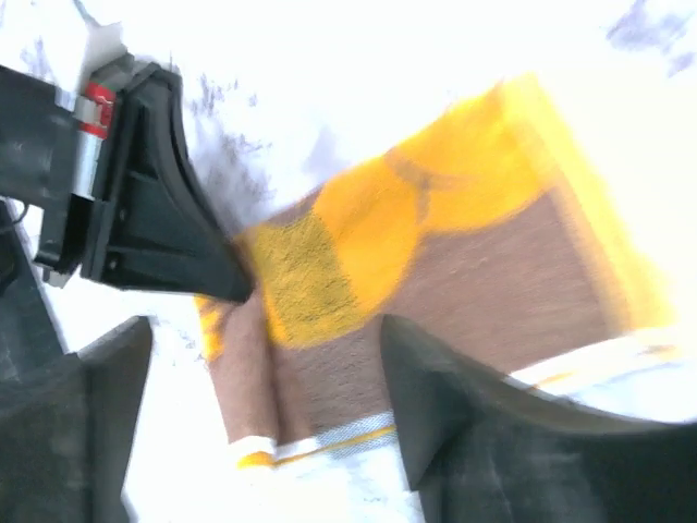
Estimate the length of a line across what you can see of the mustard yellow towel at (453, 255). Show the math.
Actual size ≈ 21.2 cm
Edges: (206, 354), (605, 195)
Size in the image = √((605 − 206)² + (354 − 195)²) = 430 px
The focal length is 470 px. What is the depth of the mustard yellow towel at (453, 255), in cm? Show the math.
Depth = focal length × actual size / size in the image = 470 × 21.2 / 430 = 23.2 cm
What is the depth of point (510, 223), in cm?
20.9
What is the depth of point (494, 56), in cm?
23.3
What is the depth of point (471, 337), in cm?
21.2
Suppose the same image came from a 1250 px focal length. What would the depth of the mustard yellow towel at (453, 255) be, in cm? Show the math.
Depth = focal length × actual size / size in the image = 1250 × 21.2 / 430 = 61.6 cm
